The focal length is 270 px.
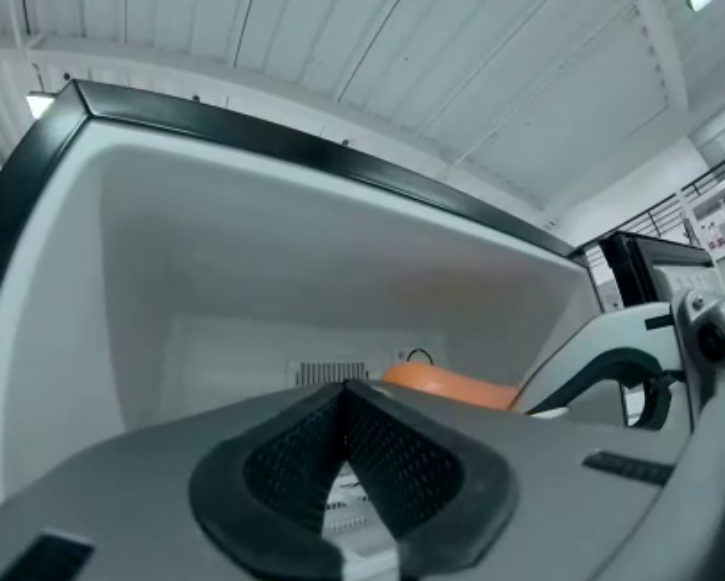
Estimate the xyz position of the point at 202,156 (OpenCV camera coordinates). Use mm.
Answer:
(-54, -45, 75)

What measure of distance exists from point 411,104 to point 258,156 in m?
2.072

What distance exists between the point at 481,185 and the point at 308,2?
203.9cm

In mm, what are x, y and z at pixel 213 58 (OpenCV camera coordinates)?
(-891, -1388, 1123)

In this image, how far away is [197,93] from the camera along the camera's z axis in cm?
131.6

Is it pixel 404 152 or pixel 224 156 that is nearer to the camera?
pixel 224 156

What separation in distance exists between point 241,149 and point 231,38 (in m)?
1.823

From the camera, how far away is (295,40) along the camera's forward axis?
1133 mm

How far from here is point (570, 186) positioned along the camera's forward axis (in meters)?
2.599

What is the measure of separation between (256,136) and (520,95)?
7.900 feet

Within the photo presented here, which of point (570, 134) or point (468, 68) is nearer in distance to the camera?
point (468, 68)

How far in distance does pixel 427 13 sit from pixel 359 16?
39.7 cm

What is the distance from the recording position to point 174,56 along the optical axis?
994 millimetres

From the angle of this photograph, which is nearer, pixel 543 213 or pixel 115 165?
pixel 115 165

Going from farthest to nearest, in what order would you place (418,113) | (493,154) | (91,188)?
(493,154) > (418,113) > (91,188)

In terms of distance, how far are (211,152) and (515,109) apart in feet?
8.142

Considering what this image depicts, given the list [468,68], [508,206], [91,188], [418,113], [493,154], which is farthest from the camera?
[508,206]

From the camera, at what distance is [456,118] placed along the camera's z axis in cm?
180.7

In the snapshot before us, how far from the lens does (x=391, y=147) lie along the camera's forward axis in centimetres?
179.7

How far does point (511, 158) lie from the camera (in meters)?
2.229

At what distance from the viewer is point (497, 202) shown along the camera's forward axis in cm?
261.4

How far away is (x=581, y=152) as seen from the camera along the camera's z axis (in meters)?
2.154

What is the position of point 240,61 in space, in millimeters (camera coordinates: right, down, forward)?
(-733, -1380, 1189)
